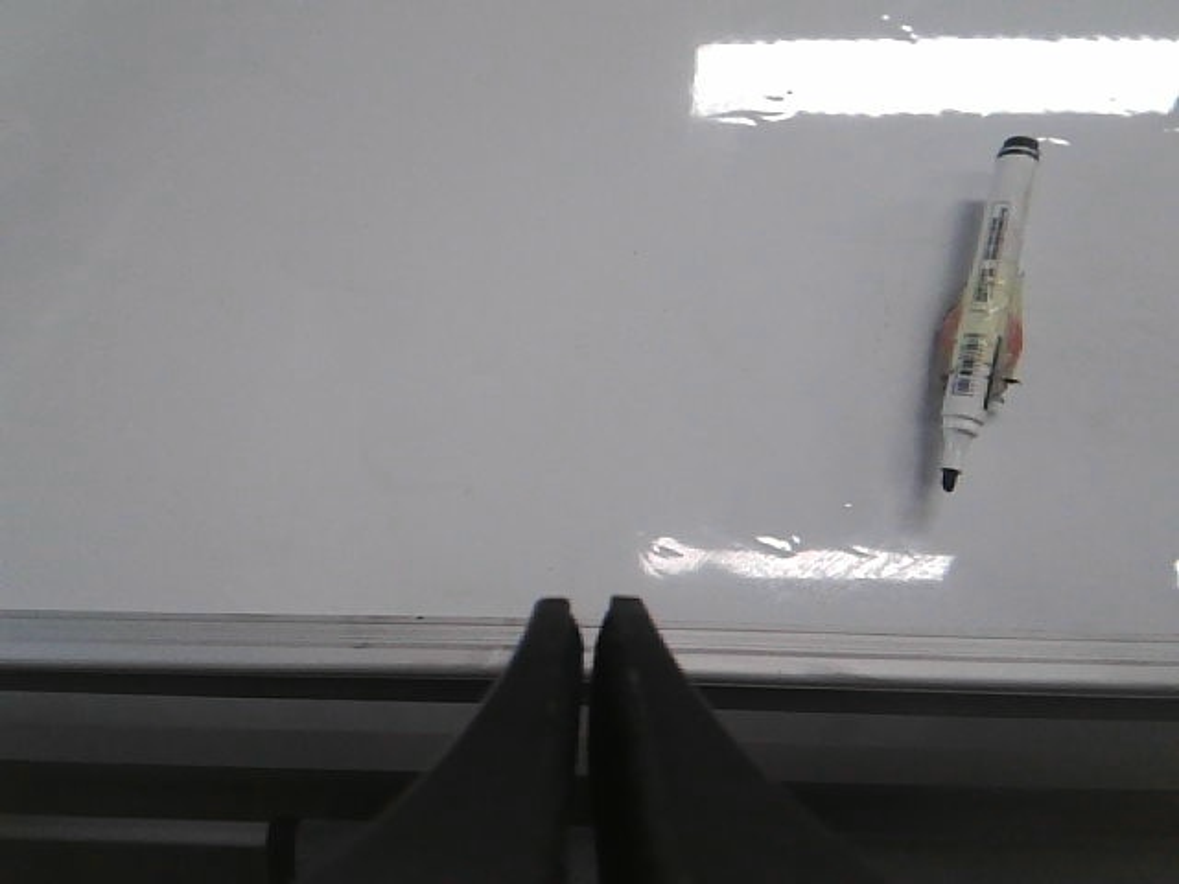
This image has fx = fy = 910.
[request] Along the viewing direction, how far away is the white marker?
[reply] 32.6cm.
